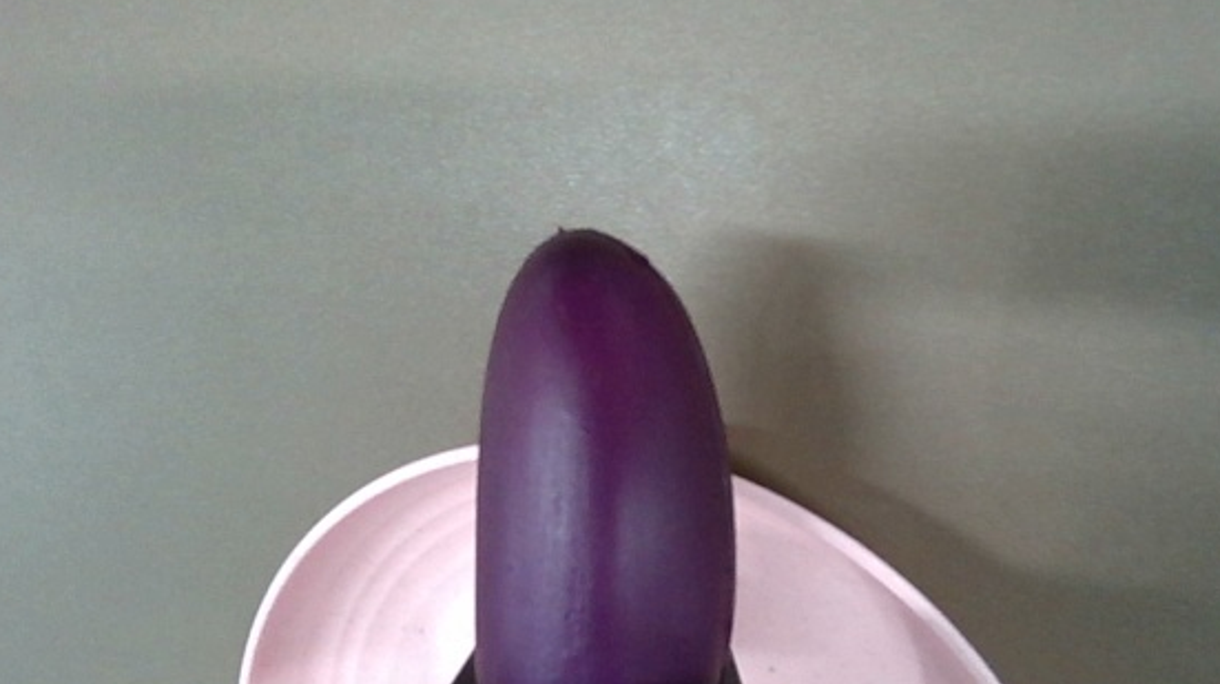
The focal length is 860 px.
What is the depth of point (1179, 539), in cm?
16.6
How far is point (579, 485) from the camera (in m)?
0.107
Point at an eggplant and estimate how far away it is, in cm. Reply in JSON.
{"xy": [607, 477], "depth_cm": 10.7}
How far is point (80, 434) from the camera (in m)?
0.251
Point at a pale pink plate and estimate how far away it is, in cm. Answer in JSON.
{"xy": [362, 634], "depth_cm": 21.8}
